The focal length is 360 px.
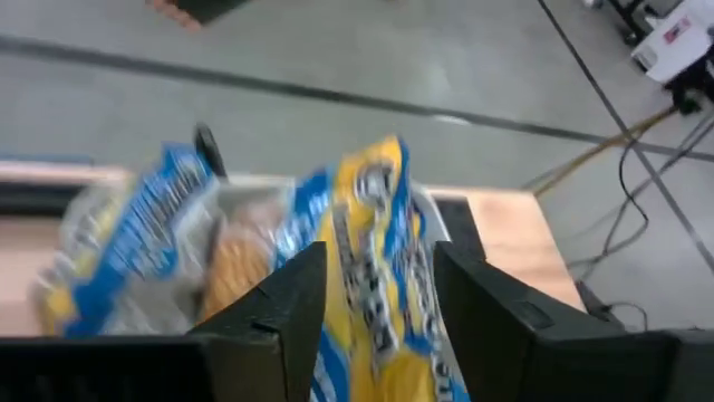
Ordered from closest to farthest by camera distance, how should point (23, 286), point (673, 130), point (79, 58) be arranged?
point (23, 286)
point (79, 58)
point (673, 130)

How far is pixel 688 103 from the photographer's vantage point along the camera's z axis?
1.763 ft

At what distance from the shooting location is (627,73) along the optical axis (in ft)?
9.243

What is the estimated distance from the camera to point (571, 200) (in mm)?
1828

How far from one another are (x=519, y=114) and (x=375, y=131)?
0.955 m

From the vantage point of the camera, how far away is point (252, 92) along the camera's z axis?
152.3 centimetres

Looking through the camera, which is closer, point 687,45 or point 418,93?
point 418,93

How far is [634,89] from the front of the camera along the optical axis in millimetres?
2697

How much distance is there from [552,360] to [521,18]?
3.268 m

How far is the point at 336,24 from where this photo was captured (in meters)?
1.975

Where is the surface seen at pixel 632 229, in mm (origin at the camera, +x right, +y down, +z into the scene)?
(1417, 147, 1850)

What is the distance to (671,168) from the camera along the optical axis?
2290mm

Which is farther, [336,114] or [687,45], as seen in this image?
[687,45]

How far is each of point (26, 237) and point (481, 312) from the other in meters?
0.282

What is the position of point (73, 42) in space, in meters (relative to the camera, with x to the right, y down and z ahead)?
(-1.083, -0.604, 1.385)

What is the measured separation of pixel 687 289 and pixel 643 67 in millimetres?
2082

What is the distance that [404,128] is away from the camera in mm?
1690

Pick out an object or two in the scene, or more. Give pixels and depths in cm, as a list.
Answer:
- blue-and-yellow packet (374,241): 14.5 cm
